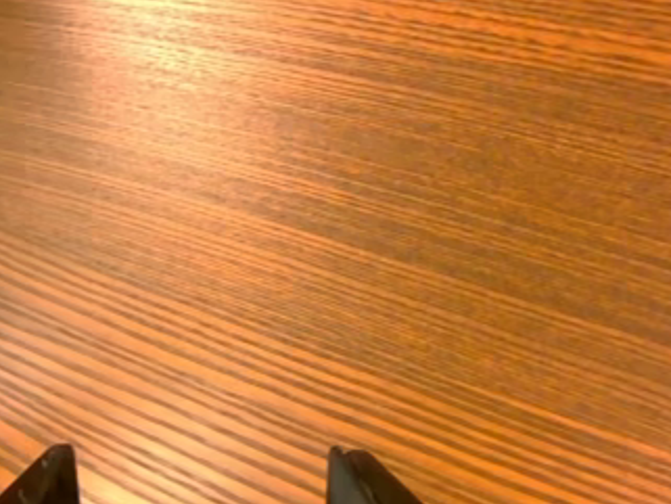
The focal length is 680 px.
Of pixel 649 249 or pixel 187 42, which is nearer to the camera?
pixel 649 249

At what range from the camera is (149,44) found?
0.293m

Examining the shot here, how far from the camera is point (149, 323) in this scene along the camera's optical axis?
30.1 cm

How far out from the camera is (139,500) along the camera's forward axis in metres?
0.308

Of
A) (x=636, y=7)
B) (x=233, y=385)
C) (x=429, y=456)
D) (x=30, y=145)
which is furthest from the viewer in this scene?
(x=30, y=145)

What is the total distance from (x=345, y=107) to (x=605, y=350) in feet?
0.417

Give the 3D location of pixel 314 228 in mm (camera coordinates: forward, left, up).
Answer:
(277, 9, 9)

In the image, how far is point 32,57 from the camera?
31.1cm

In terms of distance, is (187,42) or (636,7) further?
(187,42)

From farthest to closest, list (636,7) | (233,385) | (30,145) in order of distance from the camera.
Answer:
1. (30,145)
2. (233,385)
3. (636,7)

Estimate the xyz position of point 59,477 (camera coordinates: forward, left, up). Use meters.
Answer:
(0.077, 0.033, -0.027)

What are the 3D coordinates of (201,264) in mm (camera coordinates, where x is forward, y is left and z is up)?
(293, 59, -5)

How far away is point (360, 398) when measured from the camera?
0.908 feet

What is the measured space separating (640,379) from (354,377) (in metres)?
0.099

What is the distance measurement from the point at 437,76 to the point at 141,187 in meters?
0.136

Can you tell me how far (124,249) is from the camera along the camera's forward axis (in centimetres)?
30.3

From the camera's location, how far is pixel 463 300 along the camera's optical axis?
0.264 metres

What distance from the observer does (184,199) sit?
0.961 feet

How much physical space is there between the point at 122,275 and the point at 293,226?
0.087 metres

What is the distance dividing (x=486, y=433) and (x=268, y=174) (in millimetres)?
130

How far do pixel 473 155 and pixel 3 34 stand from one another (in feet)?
0.771

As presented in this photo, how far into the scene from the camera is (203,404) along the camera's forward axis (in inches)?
11.66
